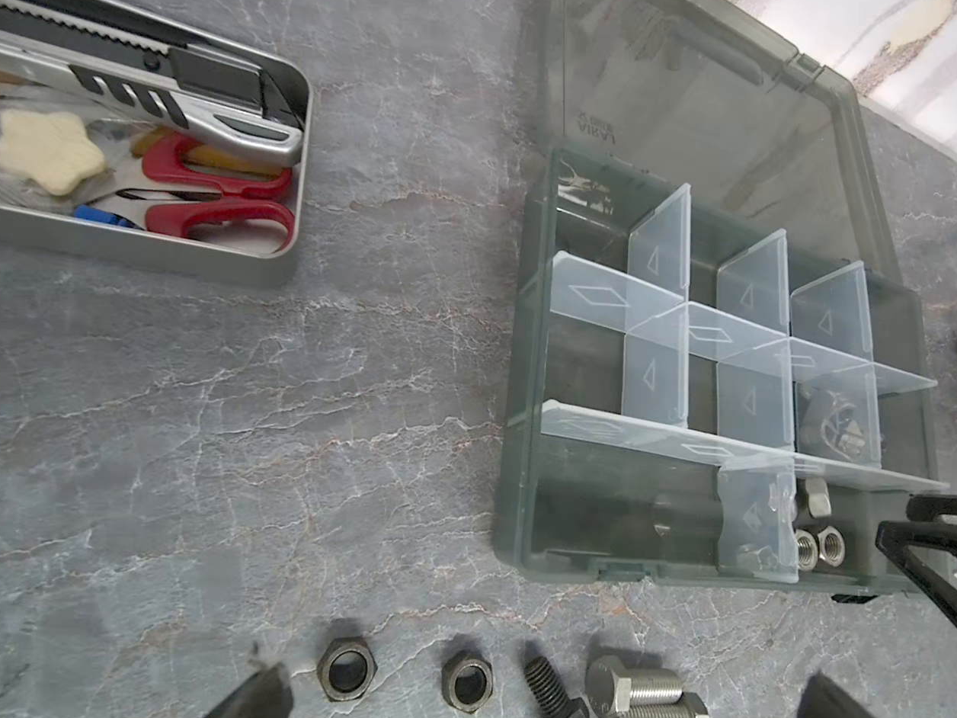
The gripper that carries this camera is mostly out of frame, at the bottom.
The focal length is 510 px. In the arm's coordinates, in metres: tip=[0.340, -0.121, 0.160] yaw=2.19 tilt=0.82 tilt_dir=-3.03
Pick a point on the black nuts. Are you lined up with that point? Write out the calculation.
Black nuts: at (348, 671)
Going straight down, the gripper lands at: (382, 600)
Error right in the picture ≈ -0.013 m
Error up in the picture ≈ -0.025 m
Picture right, in the arm's axes = (cos(yaw), sin(yaw)) = (cos(2.19), sin(2.19)) = (-0.580, 0.814)
Picture up, in the arm's axes = (-sin(yaw), cos(yaw)) = (-0.814, -0.580)
Move = error right × picture right + error up × picture up = -0.013 × (-0.580, 0.814) + (-0.025) × (-0.814, -0.580) = (0.028, 0.004) m
Target = tip + move = (0.340, -0.121) + (0.028, 0.004) = (0.368, -0.117) m
Distance to move = √(0.028² + 0.004²) = 0.028 m
Lined up (within 0.02 m)? 0.028 ≥ 0.02, so no
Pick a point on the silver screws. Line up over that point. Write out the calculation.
Silver screws: at (640, 693)
Going straight down, the gripper lands at: (382, 600)
Error right in the picture ≈ 0.123 m
Error up in the picture ≈ -0.046 m
Picture right, in the arm's axes = (cos(yaw), sin(yaw)) = (cos(2.19), sin(2.19)) = (-0.580, 0.814)
Picture up, in the arm's axes = (-sin(yaw), cos(yaw)) = (-0.814, -0.580)
Move = error right × picture right + error up × picture up = 0.123 × (-0.580, 0.814) + (-0.046) × (-0.814, -0.580) = (-0.034, 0.127) m
Target = tip + move = (0.340, -0.121) + (-0.034, 0.127) = (0.306, 0.006) m
Distance to move = √((-0.034)² + 0.127²) = 0.131 m
Lined up before the move (within 0.02 m)? 0.131 ≥ 0.02, so no
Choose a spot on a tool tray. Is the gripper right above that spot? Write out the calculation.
Tool tray: at (236, 265)
Going straight down, the gripper lands at: (382, 600)
Error right in the picture ≈ -0.069 m
Error up in the picture ≈ 0.125 m
Picture right, in the arm's axes = (cos(yaw), sin(yaw)) = (cos(2.19), sin(2.19)) = (-0.580, 0.814)
Picture up, in the arm's axes = (-sin(yaw), cos(yaw)) = (-0.814, -0.580)
Move = error right × picture right + error up × picture up = -0.069 × (-0.580, 0.814) + 0.125 × (-0.814, -0.580) = (-0.062, -0.129) m
Target = tip + move = (0.340, -0.121) + (-0.062, -0.129) = (0.278, -0.250) m
Distance to move = √((-0.062)² + (-0.129)²) = 0.143 m
Lined up (within 0.02 m)? 0.143 ≥ 0.02, so no
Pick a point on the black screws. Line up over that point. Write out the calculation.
Black screws: at (554, 697)
Going straight down, the gripper lands at: (382, 600)
Error right in the picture ≈ 0.077 m
Error up in the picture ≈ -0.042 m
Picture right, in the arm's axes = (cos(yaw), sin(yaw)) = (cos(2.19), sin(2.19)) = (-0.580, 0.814)
Picture up, in the arm's axes = (-sin(yaw), cos(yaw)) = (-0.814, -0.580)
Move = error right × picture right + error up × picture up = 0.077 × (-0.580, 0.814) + (-0.042) × (-0.814, -0.580) = (-0.010, 0.087) m
Target = tip + move = (0.340, -0.121) + (-0.010, 0.087) = (0.330, -0.034) m
Distance to move = √((-0.010)² + 0.087²) = 0.088 m
Lined up before the move (within 0.02 m)? 0.088 ≥ 0.02, so no
